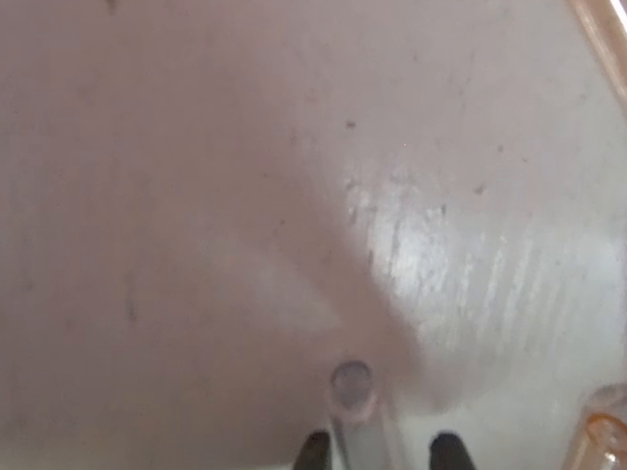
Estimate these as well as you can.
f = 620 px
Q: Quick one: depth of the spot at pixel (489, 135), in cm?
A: 8.6 cm
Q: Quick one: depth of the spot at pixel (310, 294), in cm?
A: 9.2 cm
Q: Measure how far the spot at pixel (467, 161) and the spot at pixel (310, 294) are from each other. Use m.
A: 0.029 m
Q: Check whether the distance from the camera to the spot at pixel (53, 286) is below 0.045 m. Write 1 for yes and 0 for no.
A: 0
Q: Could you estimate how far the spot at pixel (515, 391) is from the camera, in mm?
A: 111 mm
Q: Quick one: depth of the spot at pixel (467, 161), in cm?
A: 8.7 cm
